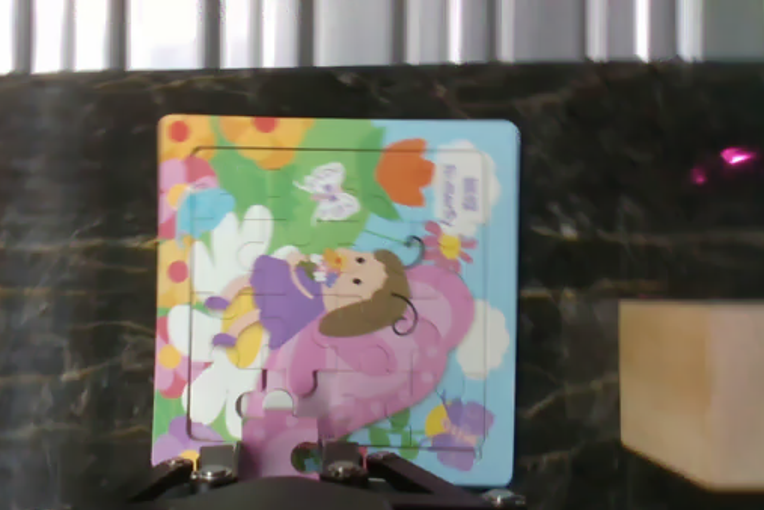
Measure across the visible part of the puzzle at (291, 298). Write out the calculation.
True span ≈ 14.9 cm
Endpoints: (157, 296), (515, 303)
Span in pixels = √((515 - 157)² + (303 - 296)²) = 358 px
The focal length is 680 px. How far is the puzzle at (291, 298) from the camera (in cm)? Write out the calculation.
Depth = focal length × true span / span in pixels = 680 × 14.9 / 358 = 28.3 cm
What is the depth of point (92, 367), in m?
0.283
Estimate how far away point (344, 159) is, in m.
0.283
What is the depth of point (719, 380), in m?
0.225
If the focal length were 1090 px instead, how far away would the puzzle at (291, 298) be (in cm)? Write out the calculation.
Depth = focal length × true span / span in pixels = 1090 × 14.9 / 358 = 45.4 cm
